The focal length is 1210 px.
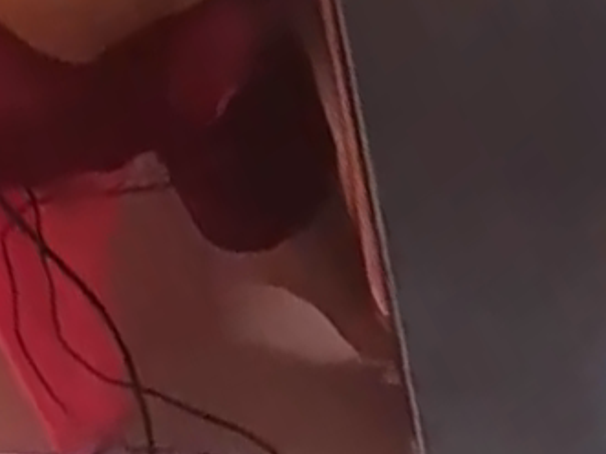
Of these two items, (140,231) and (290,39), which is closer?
(290,39)

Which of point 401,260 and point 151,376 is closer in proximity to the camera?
point 401,260

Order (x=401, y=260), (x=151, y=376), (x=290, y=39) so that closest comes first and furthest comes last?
1. (x=401, y=260)
2. (x=290, y=39)
3. (x=151, y=376)

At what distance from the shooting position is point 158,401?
122.3 cm

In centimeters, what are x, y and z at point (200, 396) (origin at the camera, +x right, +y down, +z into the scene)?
(-10.3, 17.0, 121.7)

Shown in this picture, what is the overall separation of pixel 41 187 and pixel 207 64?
172 mm

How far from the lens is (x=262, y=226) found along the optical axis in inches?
39.15

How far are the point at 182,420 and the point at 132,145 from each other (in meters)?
0.444

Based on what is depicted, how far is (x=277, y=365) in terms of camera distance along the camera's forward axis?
3.866 ft

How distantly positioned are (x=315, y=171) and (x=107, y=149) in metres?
0.164

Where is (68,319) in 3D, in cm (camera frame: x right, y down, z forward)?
(-21.3, 8.5, 111.8)

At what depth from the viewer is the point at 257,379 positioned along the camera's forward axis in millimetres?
1195

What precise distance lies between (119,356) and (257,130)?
0.360 m

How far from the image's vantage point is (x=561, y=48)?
45.9cm

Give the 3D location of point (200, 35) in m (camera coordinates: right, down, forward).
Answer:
(-0.069, -0.130, 0.842)

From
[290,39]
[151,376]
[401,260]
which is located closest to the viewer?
[401,260]

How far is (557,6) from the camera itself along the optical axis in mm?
455

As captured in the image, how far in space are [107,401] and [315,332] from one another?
0.786ft

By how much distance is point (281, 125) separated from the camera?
2.951ft

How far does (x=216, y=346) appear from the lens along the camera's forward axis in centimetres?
114.7

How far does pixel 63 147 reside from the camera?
89.6cm

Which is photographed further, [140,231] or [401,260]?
[140,231]

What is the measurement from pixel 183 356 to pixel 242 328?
0.231 feet
